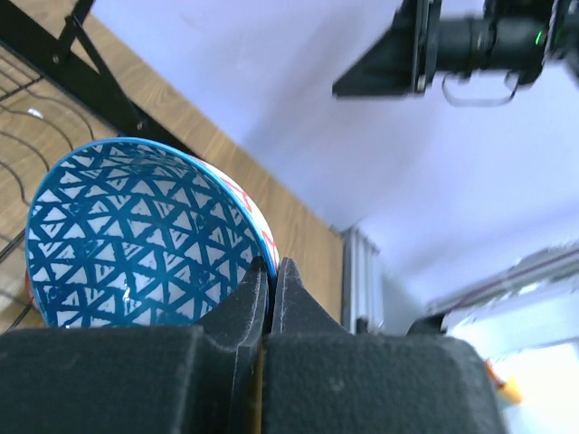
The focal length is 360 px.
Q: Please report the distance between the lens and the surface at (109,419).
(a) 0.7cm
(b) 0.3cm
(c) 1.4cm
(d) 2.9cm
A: d
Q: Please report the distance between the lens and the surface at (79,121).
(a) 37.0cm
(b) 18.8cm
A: a
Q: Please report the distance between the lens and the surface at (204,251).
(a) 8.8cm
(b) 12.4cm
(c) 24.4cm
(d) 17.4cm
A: d
